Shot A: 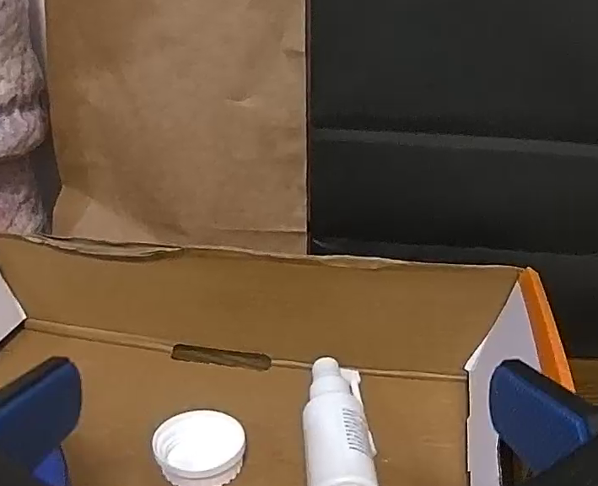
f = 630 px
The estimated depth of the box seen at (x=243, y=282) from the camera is 0.336 m.
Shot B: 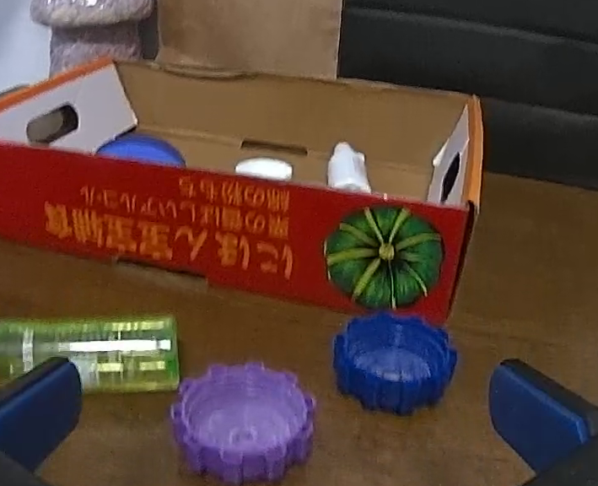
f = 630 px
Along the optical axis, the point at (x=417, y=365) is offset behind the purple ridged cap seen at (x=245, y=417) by 0.044 m.
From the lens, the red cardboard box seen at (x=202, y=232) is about 0.328 m away.
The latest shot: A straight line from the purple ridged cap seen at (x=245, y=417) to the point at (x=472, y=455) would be 0.094 m long.
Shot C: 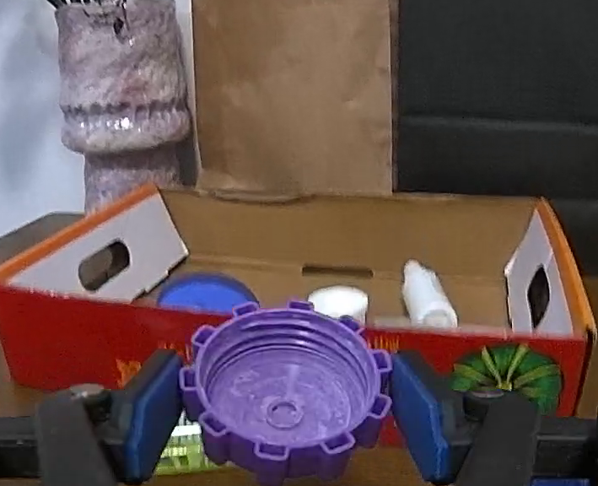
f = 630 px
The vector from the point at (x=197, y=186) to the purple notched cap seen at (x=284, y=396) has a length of 0.514 m.
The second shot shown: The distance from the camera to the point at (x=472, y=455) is 0.241 m.
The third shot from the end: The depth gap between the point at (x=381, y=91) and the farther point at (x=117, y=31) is 0.075 m.
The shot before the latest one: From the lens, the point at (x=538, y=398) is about 0.110 m away.
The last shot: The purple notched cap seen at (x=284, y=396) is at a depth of 0.147 m.
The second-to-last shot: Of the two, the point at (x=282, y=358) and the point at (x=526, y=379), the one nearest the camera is the point at (x=526, y=379).
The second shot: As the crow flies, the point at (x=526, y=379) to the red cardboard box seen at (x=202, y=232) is 0.233 m.
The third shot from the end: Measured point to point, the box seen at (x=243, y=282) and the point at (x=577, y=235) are 0.186 m apart.
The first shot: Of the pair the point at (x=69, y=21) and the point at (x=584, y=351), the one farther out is the point at (x=69, y=21).
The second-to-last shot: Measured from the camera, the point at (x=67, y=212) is 0.348 m away.
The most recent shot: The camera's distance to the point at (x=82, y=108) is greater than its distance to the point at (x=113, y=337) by 0.247 m.
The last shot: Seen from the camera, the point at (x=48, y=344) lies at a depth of 0.336 m.
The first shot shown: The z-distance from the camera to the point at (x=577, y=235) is 0.324 m.
